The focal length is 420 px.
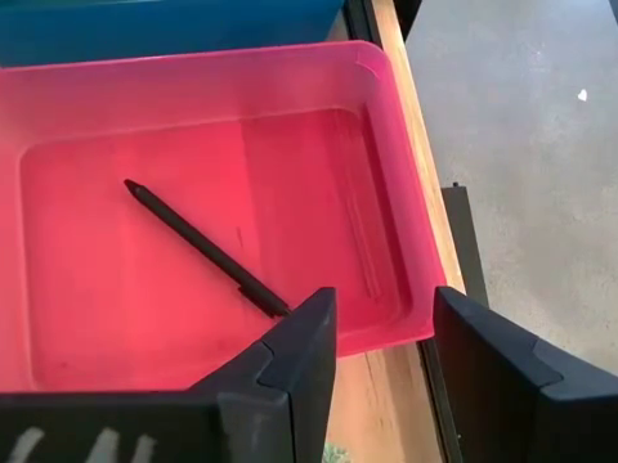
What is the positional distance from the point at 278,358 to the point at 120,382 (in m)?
0.245

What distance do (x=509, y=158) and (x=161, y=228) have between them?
1273 mm

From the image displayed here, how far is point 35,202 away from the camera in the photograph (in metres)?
0.295

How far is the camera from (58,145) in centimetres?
30.6

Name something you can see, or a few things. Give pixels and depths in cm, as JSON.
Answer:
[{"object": "black pen", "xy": [204, 247], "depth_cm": 28.7}]

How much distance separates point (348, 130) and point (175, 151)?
0.419ft

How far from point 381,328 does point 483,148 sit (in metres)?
1.191

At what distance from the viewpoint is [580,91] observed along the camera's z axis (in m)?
1.373

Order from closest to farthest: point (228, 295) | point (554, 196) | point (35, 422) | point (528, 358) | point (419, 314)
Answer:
1. point (35, 422)
2. point (528, 358)
3. point (419, 314)
4. point (228, 295)
5. point (554, 196)

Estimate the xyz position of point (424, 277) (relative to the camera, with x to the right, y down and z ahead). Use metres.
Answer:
(0.073, 0.029, 0.256)

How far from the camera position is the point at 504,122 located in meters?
1.327

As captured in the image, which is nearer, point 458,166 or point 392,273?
point 392,273

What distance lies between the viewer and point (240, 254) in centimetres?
29.6

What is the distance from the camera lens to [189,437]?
0.036 meters

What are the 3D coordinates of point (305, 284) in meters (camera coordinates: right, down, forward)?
(-0.001, 0.037, 0.294)

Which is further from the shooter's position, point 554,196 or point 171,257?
point 554,196

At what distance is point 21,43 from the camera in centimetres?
28.9

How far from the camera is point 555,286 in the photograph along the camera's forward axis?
1.199 meters
